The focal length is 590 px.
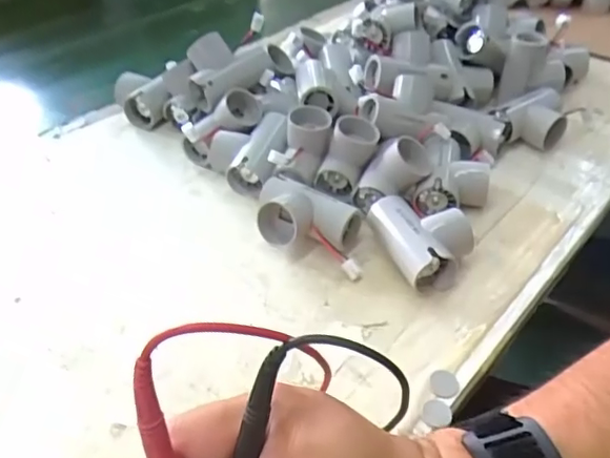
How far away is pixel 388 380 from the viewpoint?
13.94 inches

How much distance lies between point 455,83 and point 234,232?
0.262 metres

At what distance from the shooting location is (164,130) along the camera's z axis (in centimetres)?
56.2

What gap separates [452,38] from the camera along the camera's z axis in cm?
59.7

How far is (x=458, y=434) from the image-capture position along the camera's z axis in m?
0.265

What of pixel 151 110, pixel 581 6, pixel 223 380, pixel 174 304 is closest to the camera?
pixel 223 380

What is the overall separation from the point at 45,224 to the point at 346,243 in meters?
0.239

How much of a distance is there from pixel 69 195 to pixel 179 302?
159 mm

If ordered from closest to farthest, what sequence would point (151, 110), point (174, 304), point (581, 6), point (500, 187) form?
1. point (174, 304)
2. point (500, 187)
3. point (151, 110)
4. point (581, 6)

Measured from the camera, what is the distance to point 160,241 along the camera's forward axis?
44.2cm

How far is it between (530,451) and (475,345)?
0.429 feet

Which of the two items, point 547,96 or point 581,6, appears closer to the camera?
point 547,96

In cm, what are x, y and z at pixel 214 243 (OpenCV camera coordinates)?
(-6.9, 1.1, 44.7)

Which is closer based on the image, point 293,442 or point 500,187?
point 293,442

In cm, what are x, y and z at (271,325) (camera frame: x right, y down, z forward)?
(-2.2, 6.4, 39.1)

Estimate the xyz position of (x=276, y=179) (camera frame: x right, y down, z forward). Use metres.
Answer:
(-0.022, -0.039, 0.456)

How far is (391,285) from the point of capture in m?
0.415

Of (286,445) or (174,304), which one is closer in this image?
(286,445)

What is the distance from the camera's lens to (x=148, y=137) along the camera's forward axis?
1.835ft

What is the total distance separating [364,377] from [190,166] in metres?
0.258

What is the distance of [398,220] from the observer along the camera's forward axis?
1.376ft

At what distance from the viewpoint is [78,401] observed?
34.2 cm

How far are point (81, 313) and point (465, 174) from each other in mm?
301
